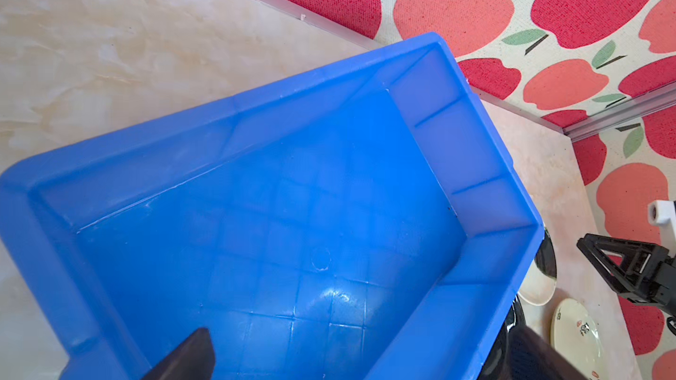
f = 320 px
The fingertips would draw even with the plastic bin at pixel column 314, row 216 after a forward move of 7.2 inches.
The side of the gripper that the plastic bin is on is the left.
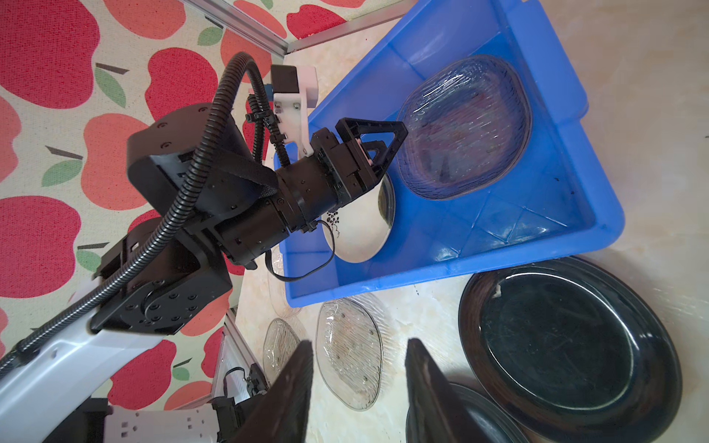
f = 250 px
The fingertips would draw even with the black plate at pixel column 569, row 349 after a forward move of 3.1 inches.
The side of the gripper that the blue plastic bin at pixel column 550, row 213 is on is the right.
